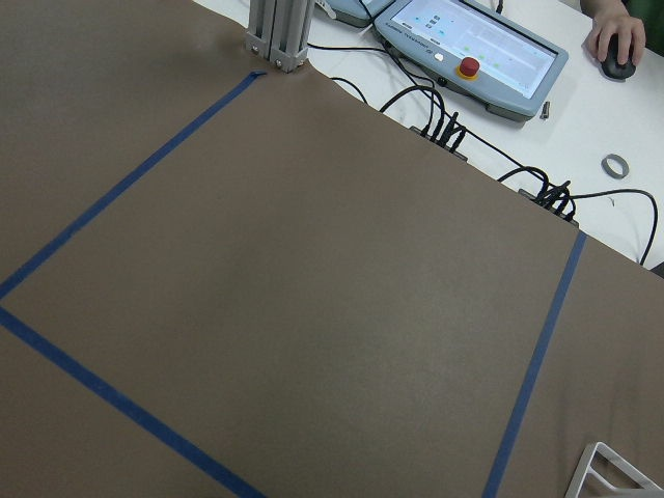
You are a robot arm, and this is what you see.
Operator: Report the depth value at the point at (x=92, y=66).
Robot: I'd estimate 49.7 centimetres.
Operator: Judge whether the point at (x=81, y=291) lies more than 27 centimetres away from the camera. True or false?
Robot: true
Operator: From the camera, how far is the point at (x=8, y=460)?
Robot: Around 31.0 centimetres.
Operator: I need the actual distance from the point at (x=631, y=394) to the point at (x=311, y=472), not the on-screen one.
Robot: Straight line: 30.0 centimetres.
